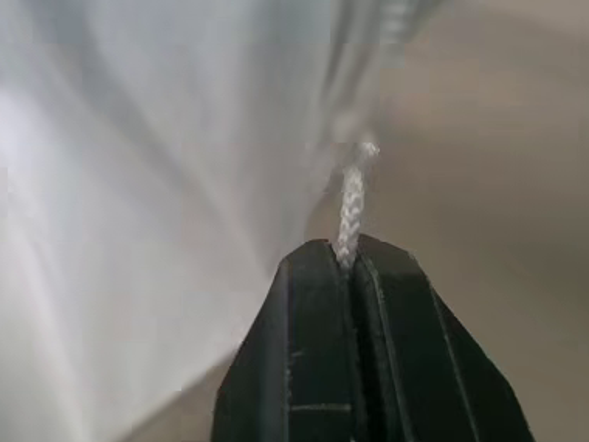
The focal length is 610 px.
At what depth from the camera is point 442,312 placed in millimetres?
72

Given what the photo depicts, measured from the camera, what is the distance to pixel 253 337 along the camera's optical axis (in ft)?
0.231

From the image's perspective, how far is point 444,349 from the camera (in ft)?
0.218

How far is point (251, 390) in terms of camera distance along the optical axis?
0.064 meters

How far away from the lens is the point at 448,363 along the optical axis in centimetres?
6.5

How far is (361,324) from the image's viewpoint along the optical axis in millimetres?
73

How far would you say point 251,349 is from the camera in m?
0.068

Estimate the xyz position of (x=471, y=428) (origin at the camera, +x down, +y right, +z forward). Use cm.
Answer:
(2.0, 1.7, 5.9)

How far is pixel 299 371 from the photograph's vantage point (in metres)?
0.063

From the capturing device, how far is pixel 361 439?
0.190ft
